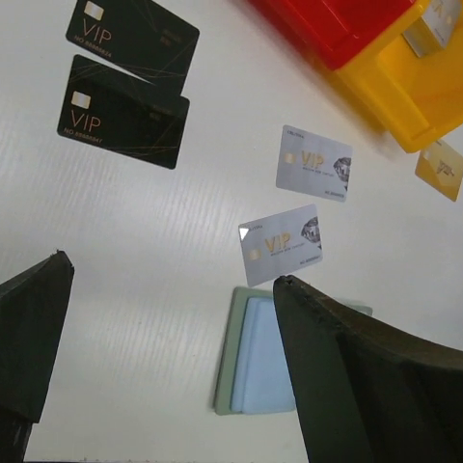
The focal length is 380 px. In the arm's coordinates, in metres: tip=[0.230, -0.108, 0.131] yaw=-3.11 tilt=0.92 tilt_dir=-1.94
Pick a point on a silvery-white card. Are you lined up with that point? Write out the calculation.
Silvery-white card: at (282, 243)
Where the gripper would land if lowered straight down: (97, 255)
Error right in the picture ≈ 0.159 m
Error up in the picture ≈ 0.002 m
Picture right, in the arm's axes = (cos(yaw), sin(yaw)) = (cos(-3.11), sin(-3.11)) = (-1.000, -0.032)
Picture up, in the arm's axes = (-sin(yaw), cos(yaw)) = (0.032, -1.000)
Move = error right · picture right + error up · picture up = 0.159 · (-1.000, -0.032) + 0.002 · (0.032, -1.000) = (-0.159, -0.007) m
New position = tip + move = (0.230, -0.108) + (-0.159, -0.007) = (0.071, -0.115) m
Length of the move = √((-0.159)² + (-0.007)²) = 0.159 m
Lined up (within 0.02 m)? 0.159 ≥ 0.02, so no
